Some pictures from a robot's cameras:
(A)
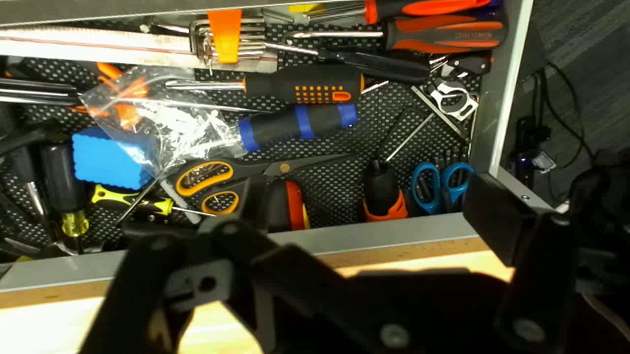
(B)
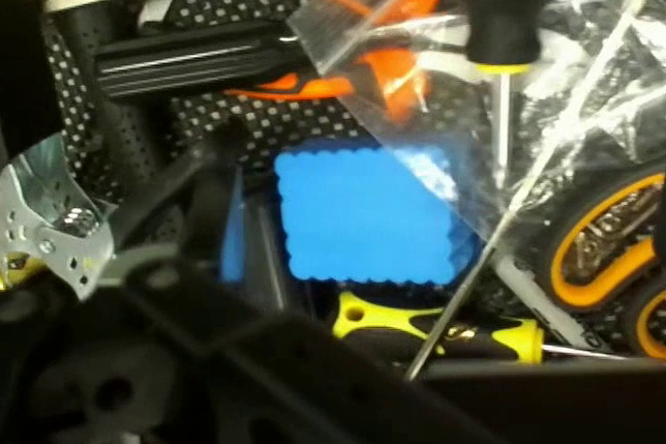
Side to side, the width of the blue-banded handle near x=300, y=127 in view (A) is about 3.3 centimeters.
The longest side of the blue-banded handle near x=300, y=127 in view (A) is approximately 11.2 centimeters.
